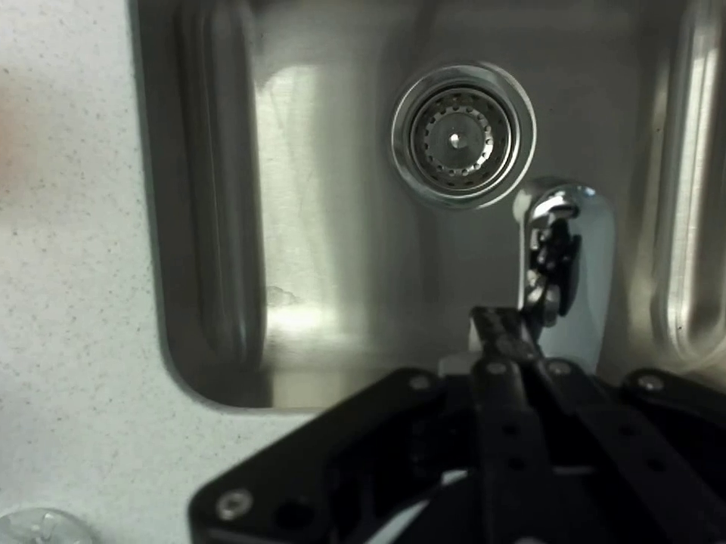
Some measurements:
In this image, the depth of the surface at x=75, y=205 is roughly 0.311 m.
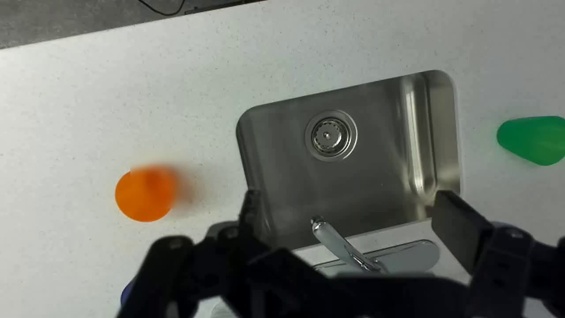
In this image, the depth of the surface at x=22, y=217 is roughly 0.525 m.
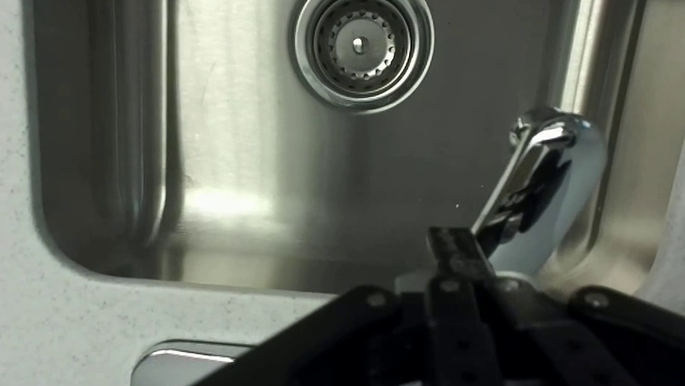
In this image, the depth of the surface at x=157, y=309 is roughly 0.334 m.
